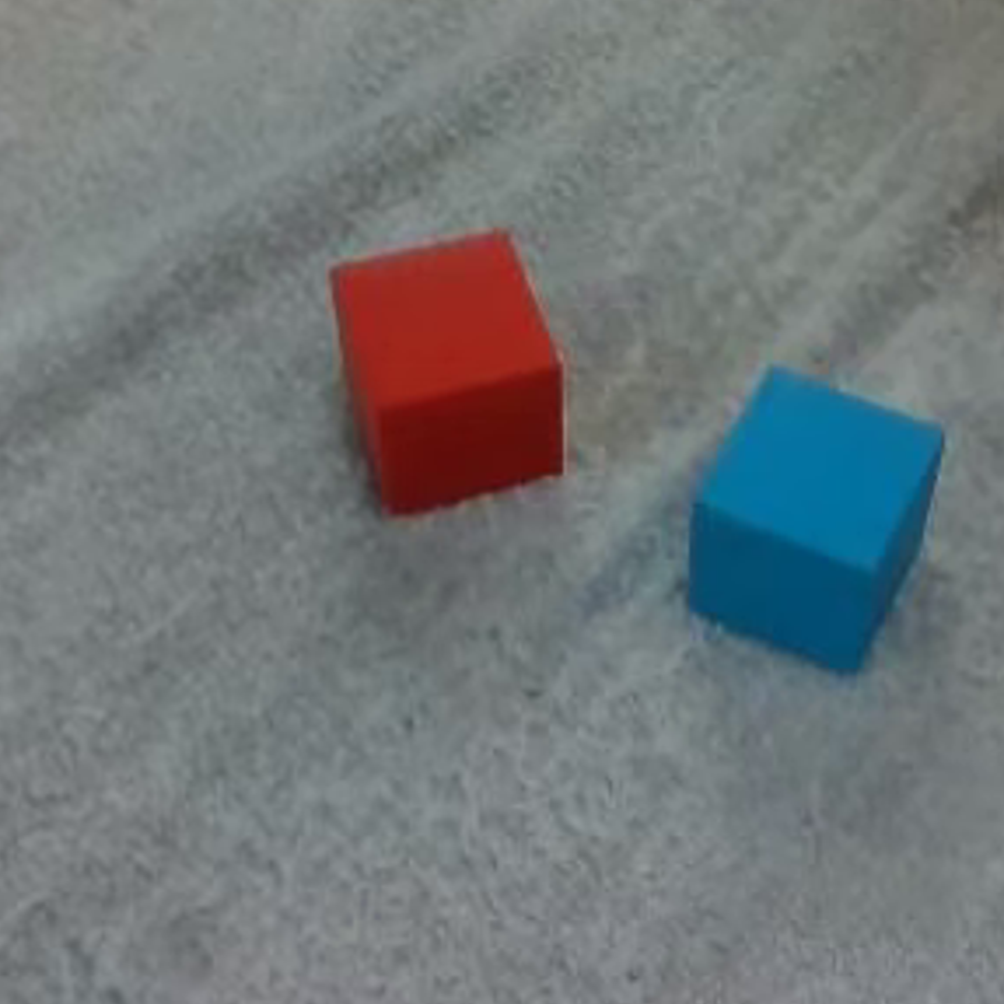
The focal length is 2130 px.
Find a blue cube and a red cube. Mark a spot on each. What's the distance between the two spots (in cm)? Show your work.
Blue cube: pixel (813, 498), depth ≈ 43.2 cm
Red cube: pixel (442, 327), depth ≈ 45.7 cm
Gap in the image plane ≈ 8.7 cm
Depth gap = 45.7 - 43.2 = 2.5 cm
Distance = sqrt(gap in the image plane^2 + depth gap^2) = sqrt(8.7^2 + 2.5^2) = 9.1 cm
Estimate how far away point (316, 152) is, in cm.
53.8
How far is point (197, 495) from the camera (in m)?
0.47
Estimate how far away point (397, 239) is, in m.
0.52
